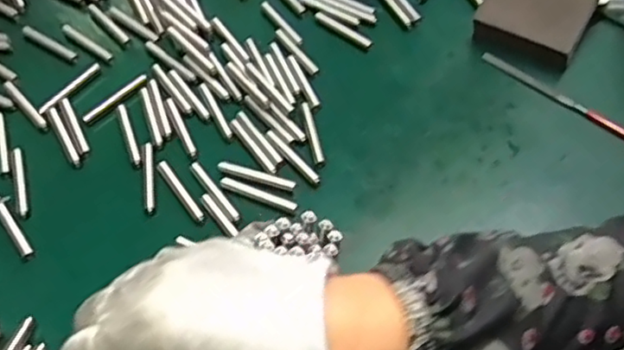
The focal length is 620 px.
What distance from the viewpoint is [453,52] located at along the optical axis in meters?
0.517

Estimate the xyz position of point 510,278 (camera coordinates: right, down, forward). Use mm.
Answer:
(82, 42, 242)

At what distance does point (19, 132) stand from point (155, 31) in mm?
135

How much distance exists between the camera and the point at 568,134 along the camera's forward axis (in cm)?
45.6

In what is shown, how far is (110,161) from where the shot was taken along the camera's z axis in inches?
18.36

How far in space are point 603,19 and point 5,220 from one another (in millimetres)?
495

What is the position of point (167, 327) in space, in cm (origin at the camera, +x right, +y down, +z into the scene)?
(-5.0, 5.4, 21.7)

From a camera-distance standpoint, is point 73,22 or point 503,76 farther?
point 73,22

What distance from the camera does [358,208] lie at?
429mm

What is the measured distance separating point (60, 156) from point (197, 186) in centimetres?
10.7

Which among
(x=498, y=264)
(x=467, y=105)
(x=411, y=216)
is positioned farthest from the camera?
(x=467, y=105)

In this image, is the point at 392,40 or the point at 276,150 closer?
the point at 276,150

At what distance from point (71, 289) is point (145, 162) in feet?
0.347

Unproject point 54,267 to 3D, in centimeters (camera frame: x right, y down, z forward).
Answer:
(-16.5, 6.2, 41.3)

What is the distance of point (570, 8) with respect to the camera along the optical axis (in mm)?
490

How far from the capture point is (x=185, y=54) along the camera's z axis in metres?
0.523

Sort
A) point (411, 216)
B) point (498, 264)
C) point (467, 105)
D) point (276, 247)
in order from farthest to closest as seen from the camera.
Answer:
1. point (467, 105)
2. point (411, 216)
3. point (276, 247)
4. point (498, 264)

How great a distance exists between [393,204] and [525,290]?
198mm

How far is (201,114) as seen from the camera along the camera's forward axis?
0.485m

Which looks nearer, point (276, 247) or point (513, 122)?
point (276, 247)

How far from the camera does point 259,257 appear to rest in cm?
25.9

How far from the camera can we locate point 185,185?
0.444 meters

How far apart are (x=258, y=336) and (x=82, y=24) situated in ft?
1.371
